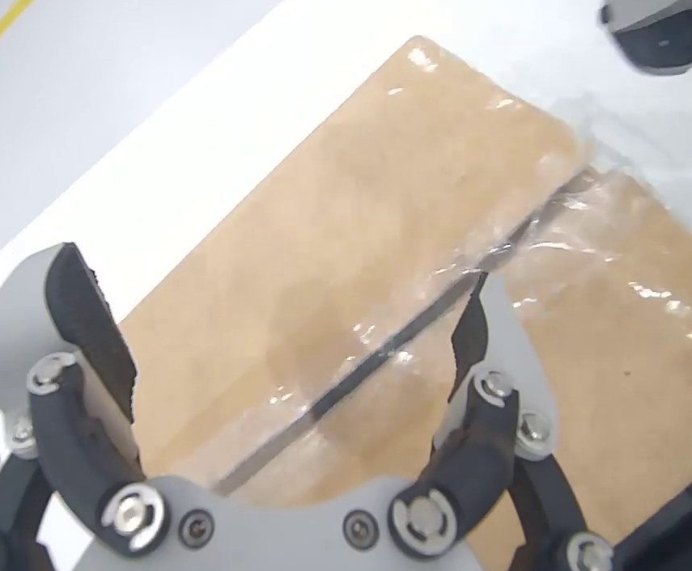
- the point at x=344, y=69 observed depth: 40.6cm
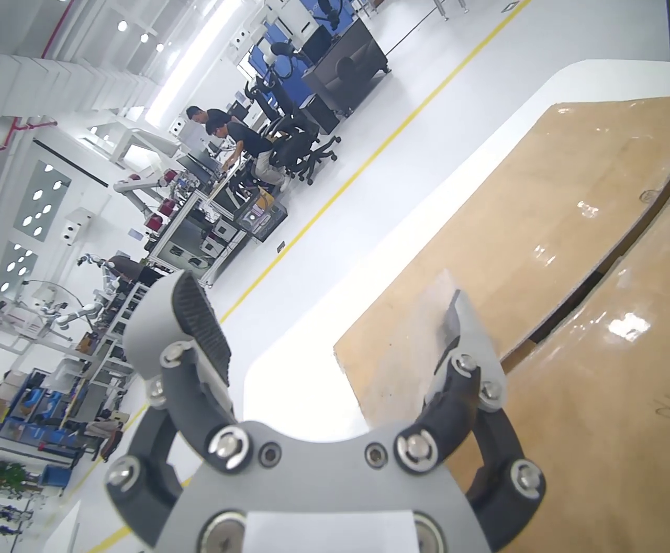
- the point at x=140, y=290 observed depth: 448.6cm
